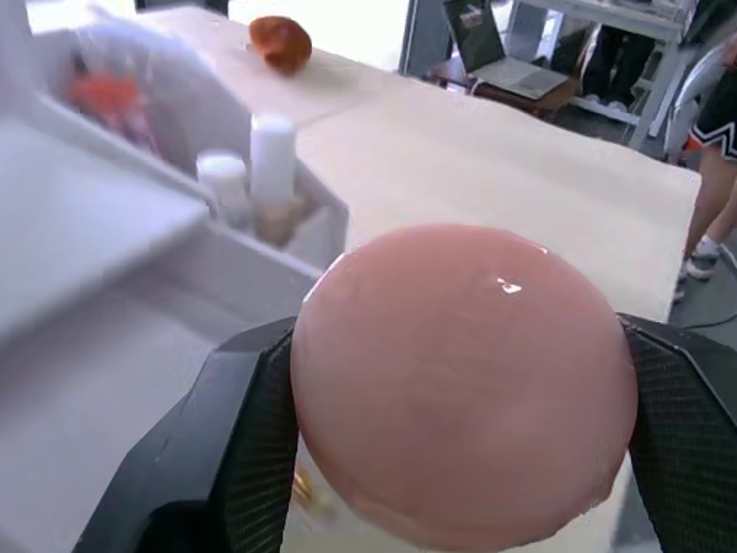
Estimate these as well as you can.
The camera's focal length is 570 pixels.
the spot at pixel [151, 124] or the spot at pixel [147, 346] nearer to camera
The spot at pixel [147, 346].
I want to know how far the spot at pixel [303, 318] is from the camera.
Around 8.8cm.
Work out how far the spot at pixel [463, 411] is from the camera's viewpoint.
Around 7.6cm.
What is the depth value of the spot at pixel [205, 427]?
Around 6.7cm.
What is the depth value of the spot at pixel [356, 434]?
Around 7.7cm.
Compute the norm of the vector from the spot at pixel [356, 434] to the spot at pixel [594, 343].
Around 3.7cm.
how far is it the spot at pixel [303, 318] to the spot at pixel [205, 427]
Around 2.5cm.
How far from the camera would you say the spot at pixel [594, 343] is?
Around 8.3cm.
